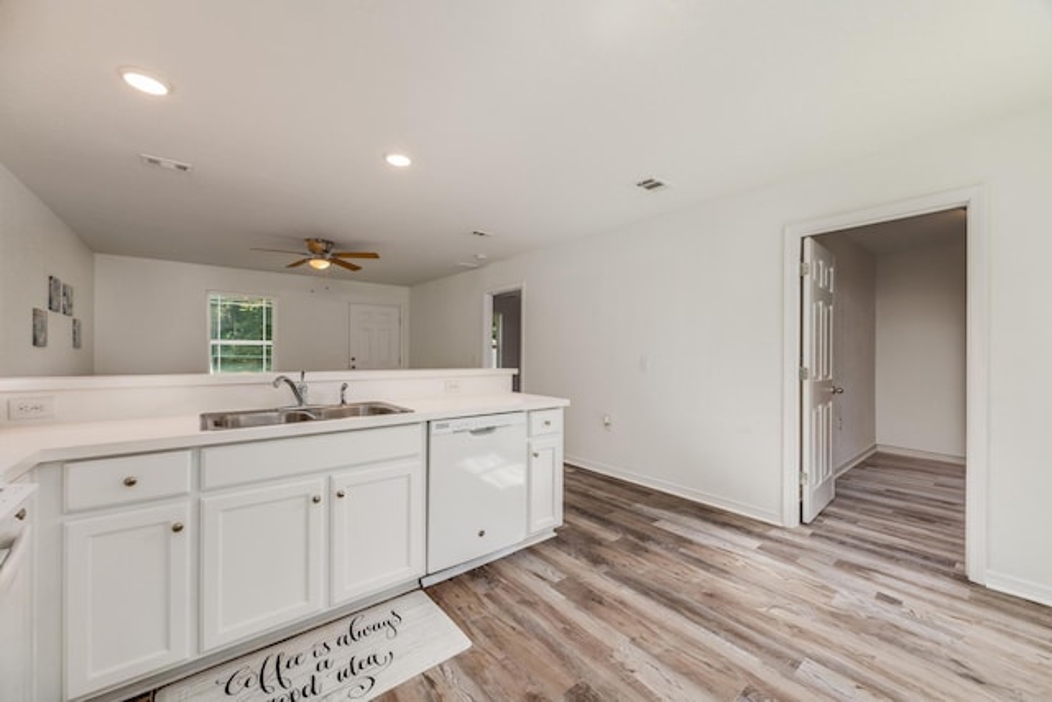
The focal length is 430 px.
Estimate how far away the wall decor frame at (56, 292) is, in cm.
357.6
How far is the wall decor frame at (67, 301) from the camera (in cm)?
394.9
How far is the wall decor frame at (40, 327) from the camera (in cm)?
326.4
